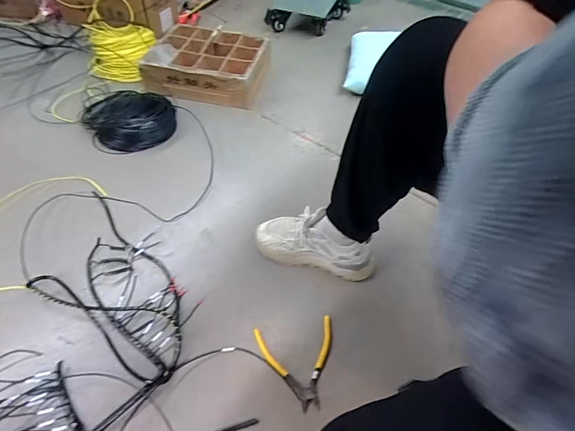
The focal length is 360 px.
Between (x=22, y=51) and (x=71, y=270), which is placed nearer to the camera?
(x=71, y=270)

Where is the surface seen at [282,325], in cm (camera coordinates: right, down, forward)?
(-1.0, 20.7, 67.6)

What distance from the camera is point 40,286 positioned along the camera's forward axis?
66.6 cm

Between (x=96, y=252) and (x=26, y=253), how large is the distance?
115 millimetres

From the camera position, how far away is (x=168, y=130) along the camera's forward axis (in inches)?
38.11

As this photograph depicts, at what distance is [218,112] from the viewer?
1.041m

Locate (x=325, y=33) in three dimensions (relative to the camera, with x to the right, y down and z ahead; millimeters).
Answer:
(145, -695, 1380)

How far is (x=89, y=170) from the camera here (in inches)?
35.40

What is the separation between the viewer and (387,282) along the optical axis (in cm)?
68.3

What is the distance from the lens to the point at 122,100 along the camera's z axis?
3.255 ft

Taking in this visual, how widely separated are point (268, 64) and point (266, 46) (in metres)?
0.068

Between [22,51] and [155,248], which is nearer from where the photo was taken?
[155,248]

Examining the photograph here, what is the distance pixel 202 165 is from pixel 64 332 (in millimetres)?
464

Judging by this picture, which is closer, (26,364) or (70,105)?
(26,364)

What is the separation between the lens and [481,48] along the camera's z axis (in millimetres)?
252

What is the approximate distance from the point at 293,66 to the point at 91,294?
88.0cm

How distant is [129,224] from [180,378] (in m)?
0.351

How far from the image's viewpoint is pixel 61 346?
628 millimetres

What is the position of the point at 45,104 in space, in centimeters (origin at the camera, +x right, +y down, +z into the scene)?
(-72.0, -33.0, 107.4)

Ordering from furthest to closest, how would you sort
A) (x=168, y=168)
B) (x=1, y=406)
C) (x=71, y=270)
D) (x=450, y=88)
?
1. (x=168, y=168)
2. (x=71, y=270)
3. (x=1, y=406)
4. (x=450, y=88)

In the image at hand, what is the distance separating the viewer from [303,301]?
70.1 cm

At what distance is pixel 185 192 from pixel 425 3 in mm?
1539

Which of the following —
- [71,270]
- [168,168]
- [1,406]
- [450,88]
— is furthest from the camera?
[168,168]
